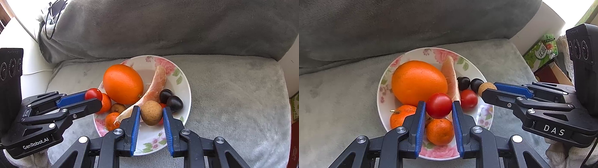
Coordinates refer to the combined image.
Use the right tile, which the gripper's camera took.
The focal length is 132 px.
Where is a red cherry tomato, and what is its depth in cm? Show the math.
Pixel: (438, 105)
Endpoints: (425, 106), (452, 106)
Apparent span = 452 - 425 = 27 px
Real span ≈ 2.4 cm
Depth = focal length × real span / apparent span = 132 × 2.4 / 27 = 11.7 cm
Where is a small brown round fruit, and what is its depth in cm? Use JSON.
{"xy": [486, 86], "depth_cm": 16.2}
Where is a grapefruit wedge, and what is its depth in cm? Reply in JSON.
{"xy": [451, 74], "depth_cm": 20.4}
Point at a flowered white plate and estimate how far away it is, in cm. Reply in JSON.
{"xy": [481, 114], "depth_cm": 19.7}
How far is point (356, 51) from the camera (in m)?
0.192
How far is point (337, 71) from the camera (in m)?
0.184
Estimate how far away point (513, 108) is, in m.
0.119
